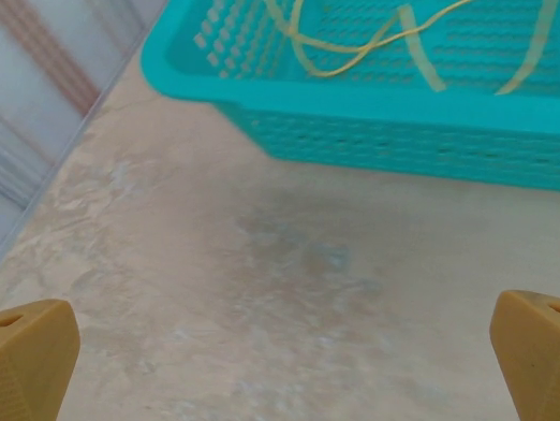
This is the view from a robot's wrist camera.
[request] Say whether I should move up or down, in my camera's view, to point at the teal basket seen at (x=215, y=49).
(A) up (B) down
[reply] A
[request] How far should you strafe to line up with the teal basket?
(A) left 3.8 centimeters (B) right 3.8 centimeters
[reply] A
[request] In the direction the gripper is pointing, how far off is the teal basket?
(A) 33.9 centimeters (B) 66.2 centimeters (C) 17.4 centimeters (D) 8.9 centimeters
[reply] C
